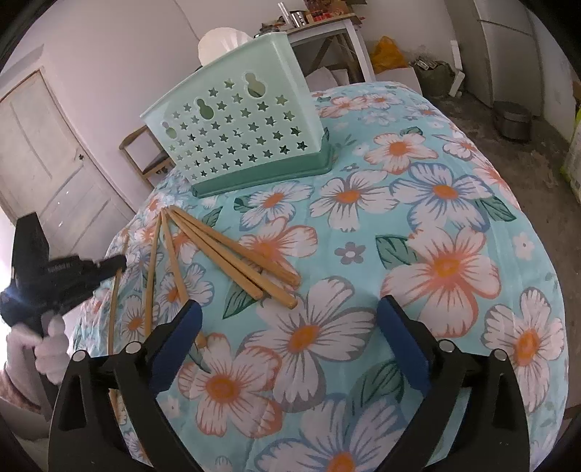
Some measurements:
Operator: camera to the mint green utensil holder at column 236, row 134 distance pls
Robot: Roughly 20.1 cm.
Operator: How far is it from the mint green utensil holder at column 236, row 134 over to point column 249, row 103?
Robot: The distance is about 4.0 cm.
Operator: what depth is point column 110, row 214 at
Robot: 140.9 cm from the camera.
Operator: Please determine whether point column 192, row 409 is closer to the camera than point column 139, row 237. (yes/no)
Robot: yes
